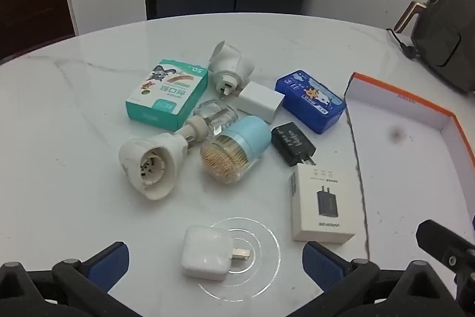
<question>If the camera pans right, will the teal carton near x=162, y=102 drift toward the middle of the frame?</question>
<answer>no</answer>
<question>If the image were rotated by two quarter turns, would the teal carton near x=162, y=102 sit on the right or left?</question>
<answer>right</answer>
